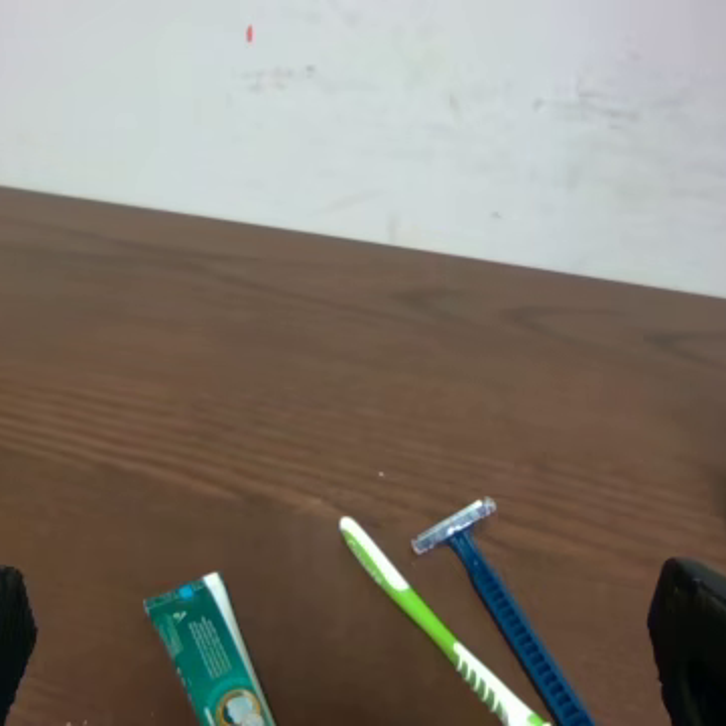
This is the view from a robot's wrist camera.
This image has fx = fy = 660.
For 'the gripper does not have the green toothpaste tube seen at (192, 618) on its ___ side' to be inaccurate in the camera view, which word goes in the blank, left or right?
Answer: left
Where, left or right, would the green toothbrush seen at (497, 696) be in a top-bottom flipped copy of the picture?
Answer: right
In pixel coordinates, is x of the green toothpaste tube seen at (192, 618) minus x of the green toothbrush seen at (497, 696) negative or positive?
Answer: negative
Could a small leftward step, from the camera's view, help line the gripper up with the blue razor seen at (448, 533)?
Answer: no
